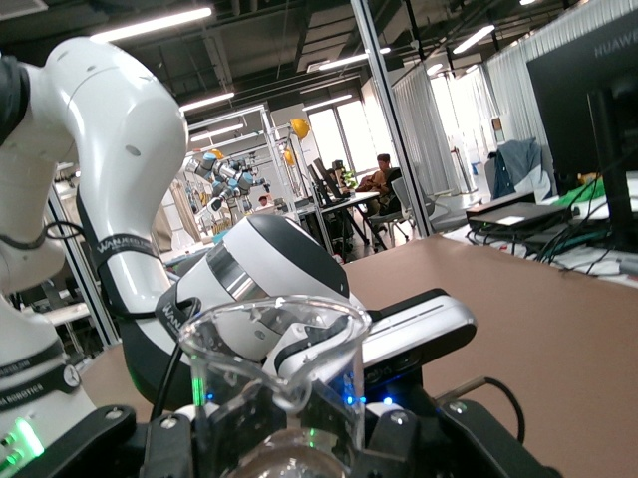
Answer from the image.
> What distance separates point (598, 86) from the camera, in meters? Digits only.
0.814
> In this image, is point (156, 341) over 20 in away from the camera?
no
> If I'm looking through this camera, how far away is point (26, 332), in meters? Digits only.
0.614
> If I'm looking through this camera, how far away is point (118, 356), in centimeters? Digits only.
113.1
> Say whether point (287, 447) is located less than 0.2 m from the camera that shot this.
yes
